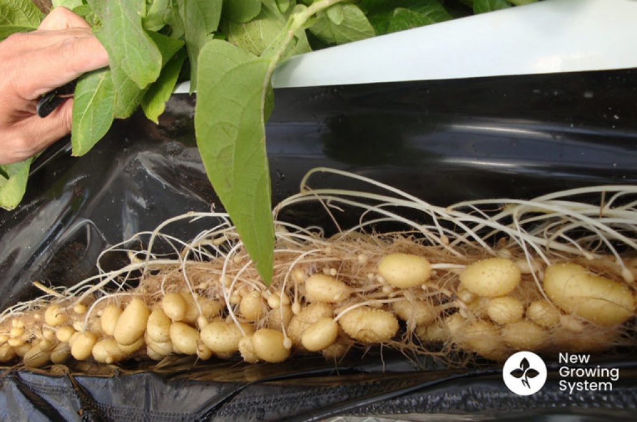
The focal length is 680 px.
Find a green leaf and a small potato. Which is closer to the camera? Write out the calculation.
Green leaf: pixel (237, 142), depth: about 39.6 cm
Small potato: pixel (588, 294), depth: about 44.1 cm
Depths: 39.6 < 44.1
Answer: green leaf
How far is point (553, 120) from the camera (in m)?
0.475
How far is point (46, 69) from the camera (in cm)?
53.7
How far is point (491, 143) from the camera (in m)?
0.495
